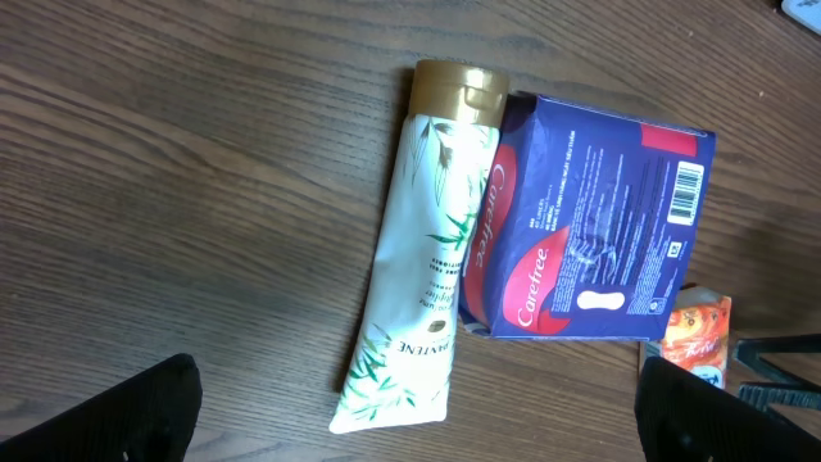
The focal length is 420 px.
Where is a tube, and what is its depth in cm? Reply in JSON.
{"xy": [398, 380], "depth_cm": 22.8}
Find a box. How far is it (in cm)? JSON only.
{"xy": [574, 267], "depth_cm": 21.0}
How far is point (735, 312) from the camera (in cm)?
32.4
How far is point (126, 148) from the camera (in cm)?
20.3
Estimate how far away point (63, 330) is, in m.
0.213
